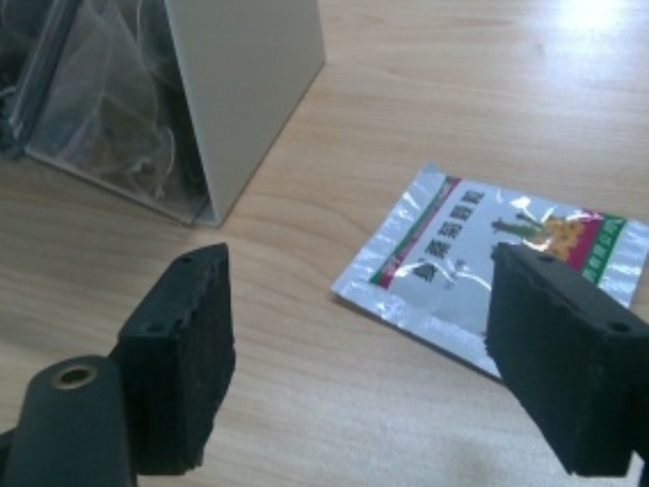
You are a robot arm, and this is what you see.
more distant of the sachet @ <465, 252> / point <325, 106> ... point <325, 106>
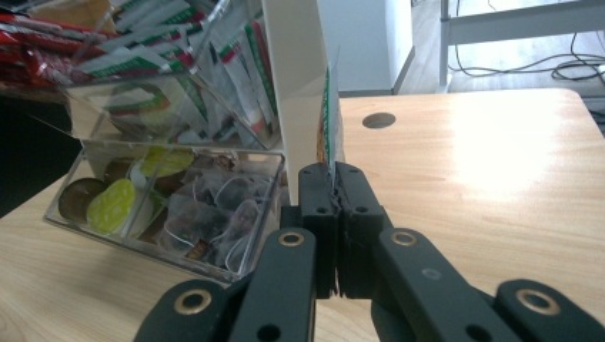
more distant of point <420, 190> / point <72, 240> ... point <72, 240>
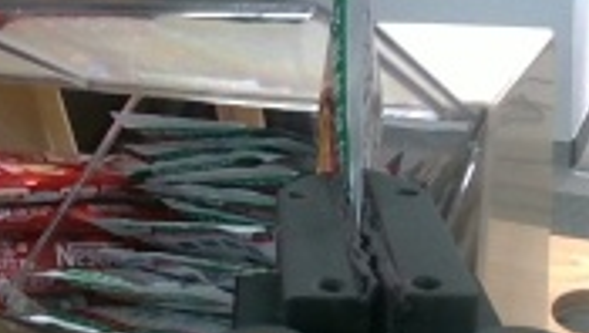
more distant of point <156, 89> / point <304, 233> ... point <156, 89>
